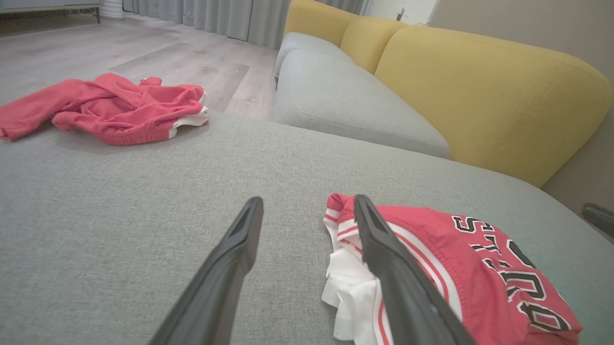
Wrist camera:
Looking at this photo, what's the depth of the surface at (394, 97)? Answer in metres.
About 0.950 m from the camera.
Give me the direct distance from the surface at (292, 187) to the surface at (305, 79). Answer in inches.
27.2 in
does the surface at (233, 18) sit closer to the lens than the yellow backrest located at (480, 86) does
No
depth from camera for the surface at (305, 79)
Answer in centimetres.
About 85.2 cm from the camera.
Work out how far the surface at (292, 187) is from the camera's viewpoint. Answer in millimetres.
The surface at (292, 187) sits about 279 mm away.
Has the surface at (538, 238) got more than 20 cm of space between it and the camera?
Yes
